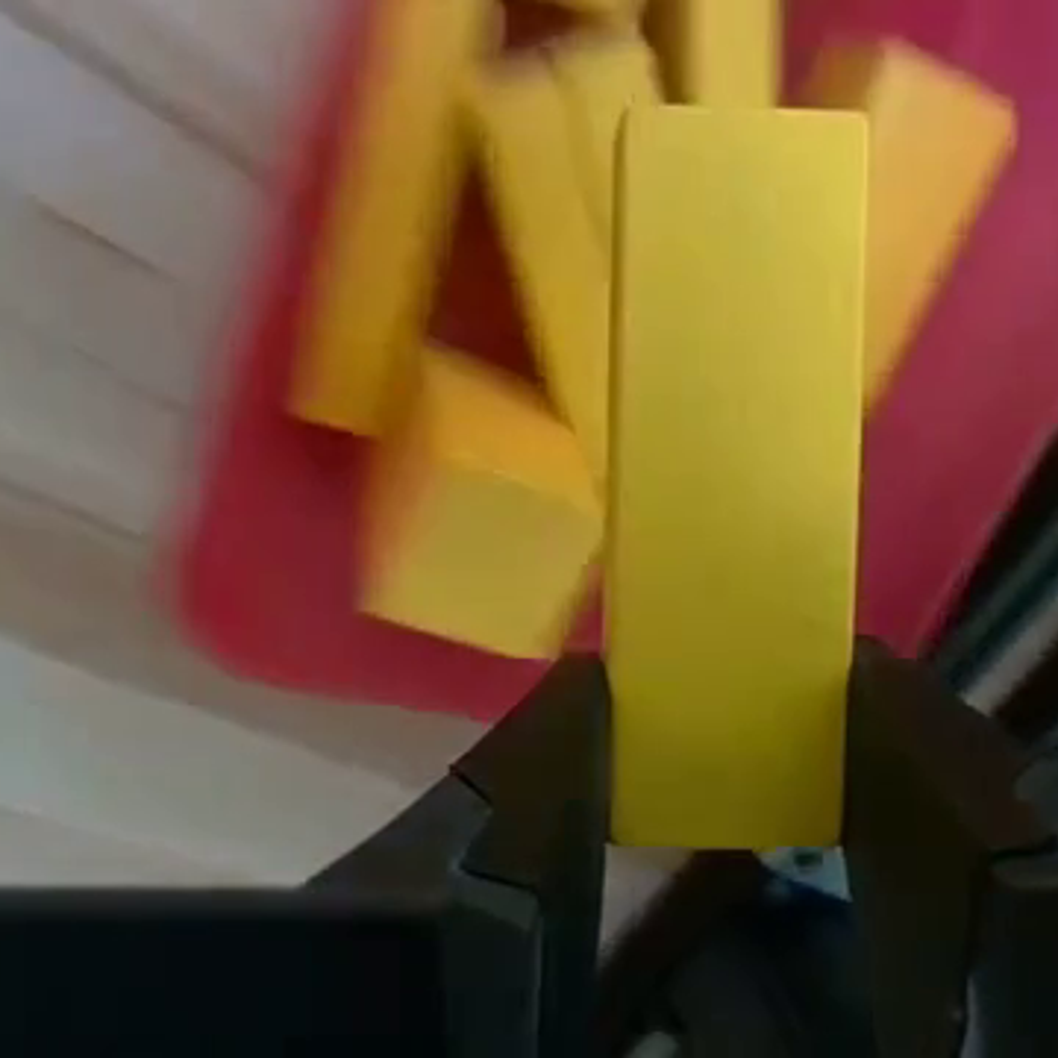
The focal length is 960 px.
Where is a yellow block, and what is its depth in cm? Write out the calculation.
Location: (736, 468)
Opposite edges: (720, 843), (747, 109)
Apparent span = √((747 - 720)² + (843 - 109)²) = 734 px
Real span ≈ 7.0 cm
Distance from the camera = focal length × real span / apparent span = 960 × 7.0 / 734 = 9.2 cm
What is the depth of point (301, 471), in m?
0.186
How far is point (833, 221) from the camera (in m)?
0.090
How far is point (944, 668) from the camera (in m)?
0.251
